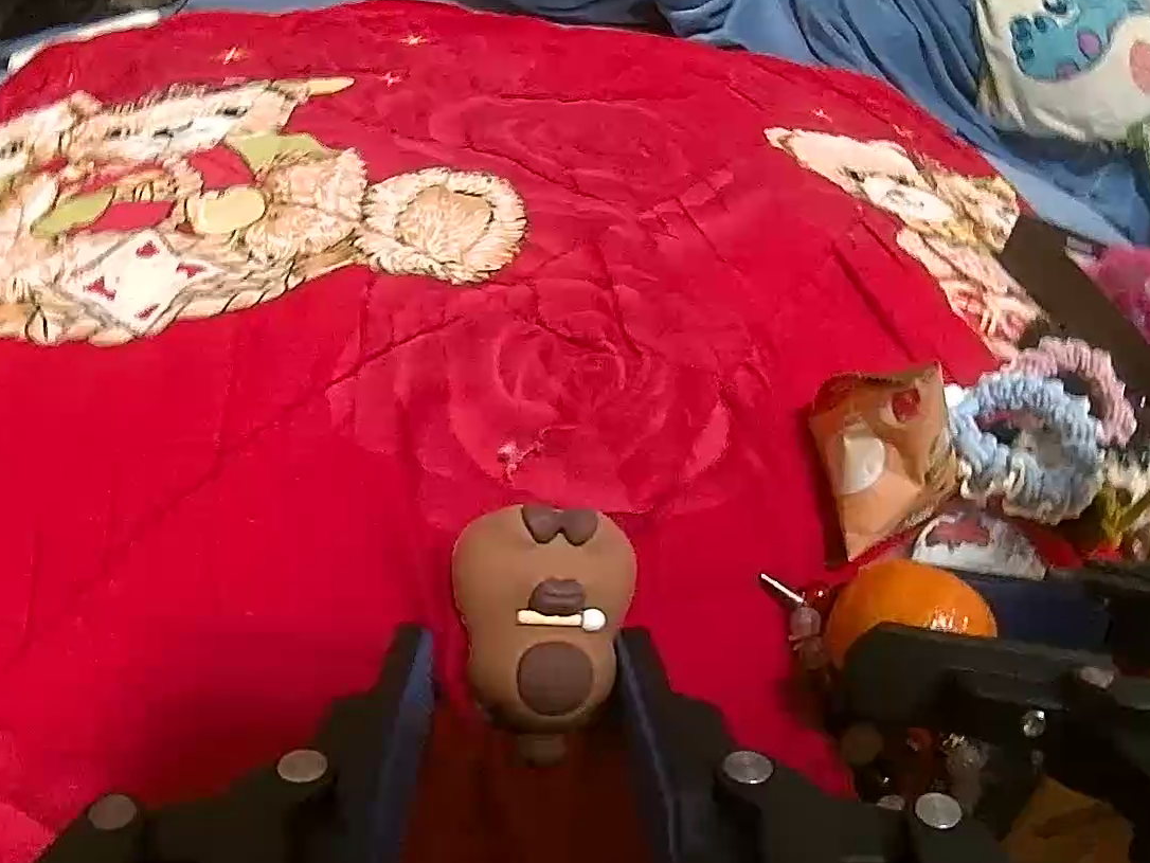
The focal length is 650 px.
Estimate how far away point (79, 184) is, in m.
0.214
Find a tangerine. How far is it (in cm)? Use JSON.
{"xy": [897, 590], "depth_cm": 11.2}
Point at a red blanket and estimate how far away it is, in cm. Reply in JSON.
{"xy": [32, 571], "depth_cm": 10.9}
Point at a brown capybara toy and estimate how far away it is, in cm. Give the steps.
Position in the image: (544, 580)
Edge pixels: (521, 752), (551, 506)
Apparent size = √((551 - 521)² + (752 - 506)²) = 248 px
True size ≈ 4.4 cm
Distance from the camera = focal length × true size / apparent size = 650 × 4.4 / 248 = 11.5 cm
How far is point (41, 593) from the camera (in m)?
0.107
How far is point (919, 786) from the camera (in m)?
0.108
